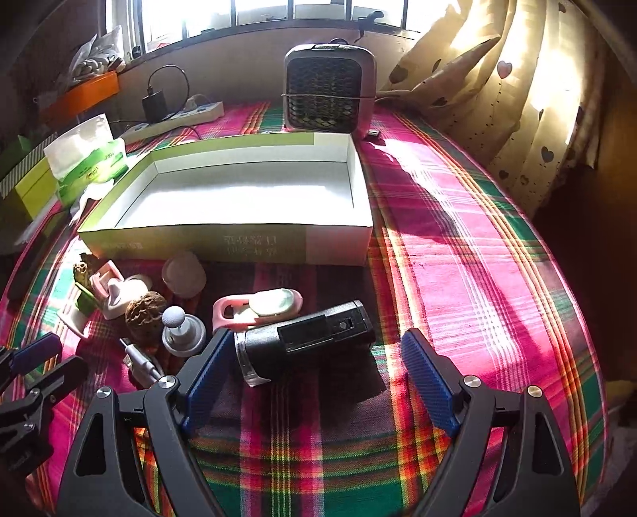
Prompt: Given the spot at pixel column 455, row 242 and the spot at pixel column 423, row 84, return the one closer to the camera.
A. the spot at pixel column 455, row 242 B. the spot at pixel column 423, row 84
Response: A

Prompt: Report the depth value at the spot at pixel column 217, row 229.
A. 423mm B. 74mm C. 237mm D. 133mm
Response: D

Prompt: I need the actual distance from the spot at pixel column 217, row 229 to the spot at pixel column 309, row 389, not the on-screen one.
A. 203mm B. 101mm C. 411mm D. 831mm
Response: B

